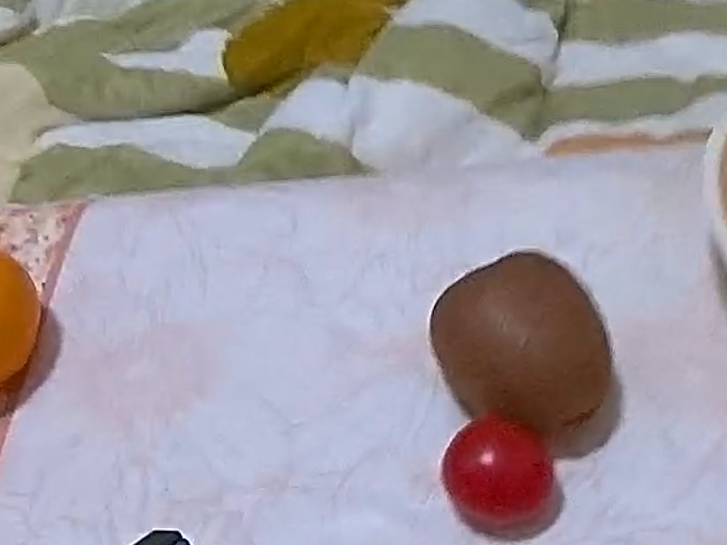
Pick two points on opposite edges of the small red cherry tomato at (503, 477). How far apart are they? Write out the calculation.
Physical size ≈ 3.4 cm
Edge pixels: (441, 477), (556, 477)
Size in pixels = 556 - 441 = 115 px
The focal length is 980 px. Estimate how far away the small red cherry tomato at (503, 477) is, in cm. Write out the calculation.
Distance = focal length * physical size / size in pixels = 980 * 3.4 / 115 = 29.0 cm
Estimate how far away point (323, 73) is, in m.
0.716
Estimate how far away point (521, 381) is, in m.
0.292
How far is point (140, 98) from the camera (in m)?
0.759
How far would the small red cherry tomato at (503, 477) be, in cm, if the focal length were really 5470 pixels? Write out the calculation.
Distance = focal length * physical size / size in pixels = 5470 * 3.4 / 115 = 161.7 cm
